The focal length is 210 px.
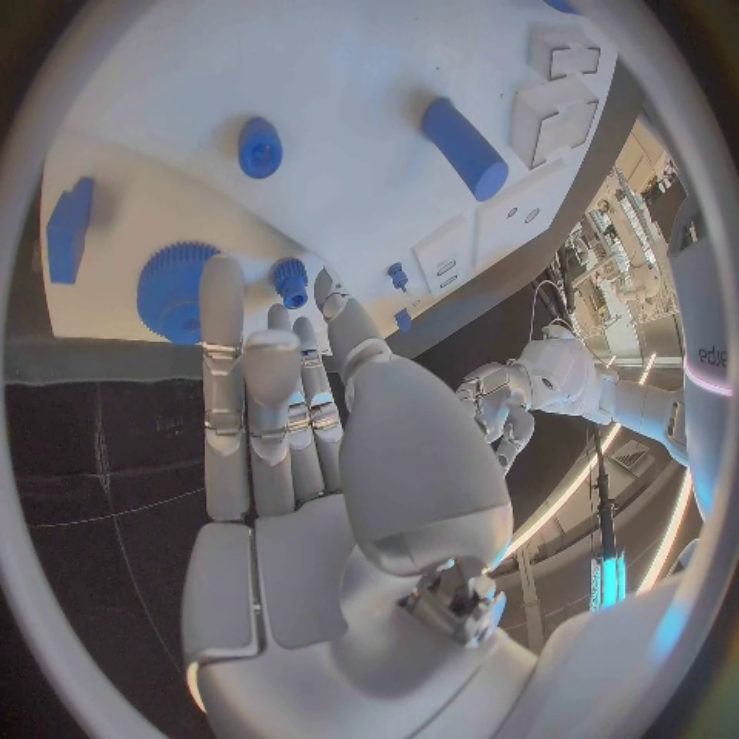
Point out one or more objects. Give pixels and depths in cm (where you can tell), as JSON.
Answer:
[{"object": "small blue knob", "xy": [290, 277], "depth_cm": 11.1}, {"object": "blue gear", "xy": [171, 294]}]

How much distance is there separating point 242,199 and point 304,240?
0.144ft

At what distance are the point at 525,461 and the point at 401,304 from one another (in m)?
1.21

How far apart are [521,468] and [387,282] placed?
1.26 metres

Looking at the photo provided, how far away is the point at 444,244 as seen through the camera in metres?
0.16

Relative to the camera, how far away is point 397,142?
72 millimetres

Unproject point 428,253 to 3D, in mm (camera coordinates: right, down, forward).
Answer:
(59, -83, 168)

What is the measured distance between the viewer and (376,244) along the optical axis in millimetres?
139

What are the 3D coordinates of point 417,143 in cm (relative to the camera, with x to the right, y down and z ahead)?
(2.7, -8.7, 7.5)

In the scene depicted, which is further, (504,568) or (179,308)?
(504,568)

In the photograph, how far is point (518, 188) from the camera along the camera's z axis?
0.12 metres

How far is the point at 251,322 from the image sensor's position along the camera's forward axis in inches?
5.94

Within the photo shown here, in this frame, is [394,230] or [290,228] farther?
[394,230]

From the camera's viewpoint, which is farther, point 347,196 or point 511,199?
point 511,199

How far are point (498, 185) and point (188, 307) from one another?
0.478ft

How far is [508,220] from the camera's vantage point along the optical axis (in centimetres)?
16.3

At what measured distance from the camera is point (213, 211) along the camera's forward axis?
0.223ft

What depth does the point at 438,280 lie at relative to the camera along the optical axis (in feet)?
0.74
